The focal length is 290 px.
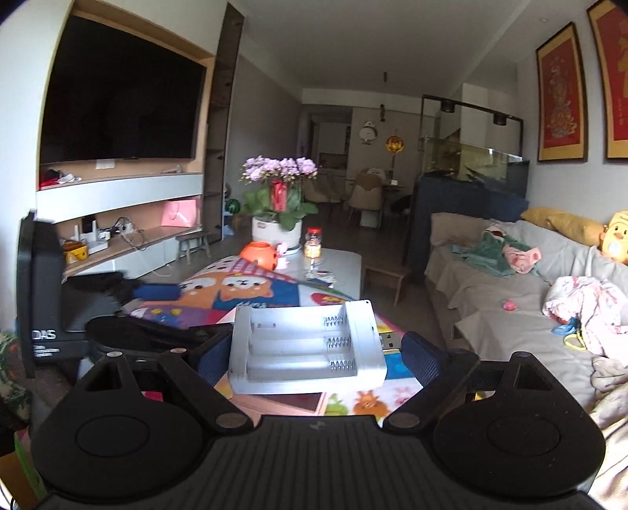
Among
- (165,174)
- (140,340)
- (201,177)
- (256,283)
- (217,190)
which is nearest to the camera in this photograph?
(140,340)

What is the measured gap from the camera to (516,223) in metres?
1.788

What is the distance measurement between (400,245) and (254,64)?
3.156 m

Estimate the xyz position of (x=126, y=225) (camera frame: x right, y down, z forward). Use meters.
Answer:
(-1.554, -0.317, 1.981)

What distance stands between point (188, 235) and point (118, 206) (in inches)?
31.08

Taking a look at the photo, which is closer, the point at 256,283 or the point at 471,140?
the point at 256,283

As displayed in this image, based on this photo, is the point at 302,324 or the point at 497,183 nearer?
the point at 302,324

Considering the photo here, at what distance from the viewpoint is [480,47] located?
6.955ft

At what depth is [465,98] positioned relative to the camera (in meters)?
2.988

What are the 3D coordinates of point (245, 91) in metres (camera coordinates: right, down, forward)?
(-0.950, -2.259, 3.266)

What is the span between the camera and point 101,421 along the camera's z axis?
44mm

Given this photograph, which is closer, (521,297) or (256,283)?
(256,283)

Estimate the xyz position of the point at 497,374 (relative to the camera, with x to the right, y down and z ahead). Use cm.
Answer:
(5.4, 3.3, 7.2)

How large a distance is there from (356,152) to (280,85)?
6.811ft

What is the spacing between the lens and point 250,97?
341.1 centimetres

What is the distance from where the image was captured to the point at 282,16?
238.8cm

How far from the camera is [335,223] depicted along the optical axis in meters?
4.590

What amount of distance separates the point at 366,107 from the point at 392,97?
22.25 inches

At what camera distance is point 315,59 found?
3680 millimetres

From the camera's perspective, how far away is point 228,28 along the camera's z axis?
2.227 metres

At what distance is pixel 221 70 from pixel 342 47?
1762 millimetres

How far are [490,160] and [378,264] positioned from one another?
136.7 centimetres

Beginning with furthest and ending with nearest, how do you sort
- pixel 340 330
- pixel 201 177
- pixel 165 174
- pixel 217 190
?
pixel 217 190 → pixel 201 177 → pixel 165 174 → pixel 340 330
